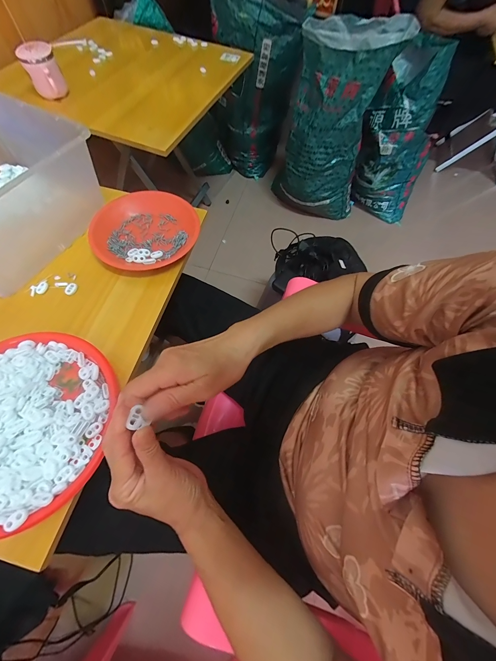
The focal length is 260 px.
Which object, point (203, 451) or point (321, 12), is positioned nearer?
point (203, 451)

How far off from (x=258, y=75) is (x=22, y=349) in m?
1.12

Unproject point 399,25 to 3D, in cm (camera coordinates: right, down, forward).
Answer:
(38.7, -78.1, 65.5)

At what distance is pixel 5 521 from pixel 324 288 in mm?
454

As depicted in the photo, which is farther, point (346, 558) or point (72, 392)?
point (72, 392)

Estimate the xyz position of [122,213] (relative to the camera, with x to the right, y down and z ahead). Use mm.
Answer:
(-245, -228, 503)

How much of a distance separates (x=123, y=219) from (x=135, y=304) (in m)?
0.19

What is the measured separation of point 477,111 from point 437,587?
1664 mm

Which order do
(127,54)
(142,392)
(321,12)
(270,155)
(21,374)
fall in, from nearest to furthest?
1. (142,392)
2. (21,374)
3. (321,12)
4. (127,54)
5. (270,155)

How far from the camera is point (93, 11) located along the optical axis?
0.88 meters

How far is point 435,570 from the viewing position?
0.581 feet

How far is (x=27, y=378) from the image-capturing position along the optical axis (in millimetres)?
355

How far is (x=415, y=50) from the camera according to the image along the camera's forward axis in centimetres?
78.7

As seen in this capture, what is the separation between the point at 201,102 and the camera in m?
0.98

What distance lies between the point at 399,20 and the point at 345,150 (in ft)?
1.00

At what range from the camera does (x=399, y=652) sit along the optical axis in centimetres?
20.1

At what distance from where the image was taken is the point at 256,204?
3.981 ft

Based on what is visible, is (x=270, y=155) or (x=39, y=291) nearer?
(x=39, y=291)

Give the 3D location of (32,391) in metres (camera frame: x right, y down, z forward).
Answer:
(-0.292, 0.083, 0.353)

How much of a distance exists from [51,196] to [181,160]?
682 millimetres

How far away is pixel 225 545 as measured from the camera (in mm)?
260

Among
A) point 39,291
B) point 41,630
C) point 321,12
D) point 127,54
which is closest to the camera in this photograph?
point 39,291

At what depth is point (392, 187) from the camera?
104.0cm
